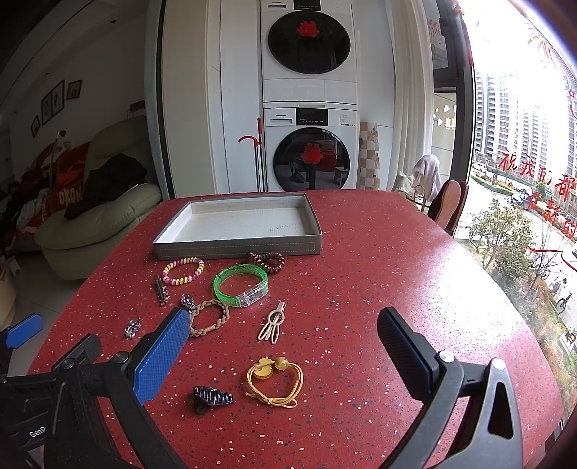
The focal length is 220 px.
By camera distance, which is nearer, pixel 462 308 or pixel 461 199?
pixel 462 308

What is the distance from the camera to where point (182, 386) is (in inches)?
6.76

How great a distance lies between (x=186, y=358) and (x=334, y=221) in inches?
15.32

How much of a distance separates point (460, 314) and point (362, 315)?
0.498ft

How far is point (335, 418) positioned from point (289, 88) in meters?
1.447

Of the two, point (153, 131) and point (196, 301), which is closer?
point (196, 301)

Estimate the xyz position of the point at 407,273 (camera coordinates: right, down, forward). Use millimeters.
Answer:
(197, 42, 308)

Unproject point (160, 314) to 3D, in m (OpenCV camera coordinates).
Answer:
(-0.163, 0.091, 0.255)

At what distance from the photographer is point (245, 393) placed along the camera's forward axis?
17.2 centimetres

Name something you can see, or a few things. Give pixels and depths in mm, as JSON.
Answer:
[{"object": "desk", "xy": [379, 289], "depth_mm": 284}, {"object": "tray", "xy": [238, 249], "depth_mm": 352}]

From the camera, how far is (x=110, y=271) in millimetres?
340

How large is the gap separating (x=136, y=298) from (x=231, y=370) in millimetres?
194

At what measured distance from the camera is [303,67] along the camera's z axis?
39.50 inches

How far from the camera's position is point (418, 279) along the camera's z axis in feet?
0.959

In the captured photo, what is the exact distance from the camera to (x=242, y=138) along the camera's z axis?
1.085 meters

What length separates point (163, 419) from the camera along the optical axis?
0.137 meters

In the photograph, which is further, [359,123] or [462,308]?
[359,123]

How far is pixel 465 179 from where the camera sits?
872 millimetres
